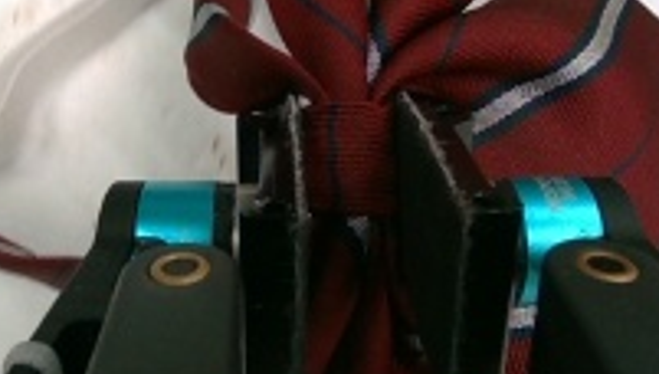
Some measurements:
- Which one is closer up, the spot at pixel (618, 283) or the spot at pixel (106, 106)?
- the spot at pixel (618, 283)
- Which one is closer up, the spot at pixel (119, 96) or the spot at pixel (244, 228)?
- the spot at pixel (244, 228)
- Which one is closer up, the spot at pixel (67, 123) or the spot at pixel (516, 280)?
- the spot at pixel (516, 280)
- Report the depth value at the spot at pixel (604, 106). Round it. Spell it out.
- eleven centimetres
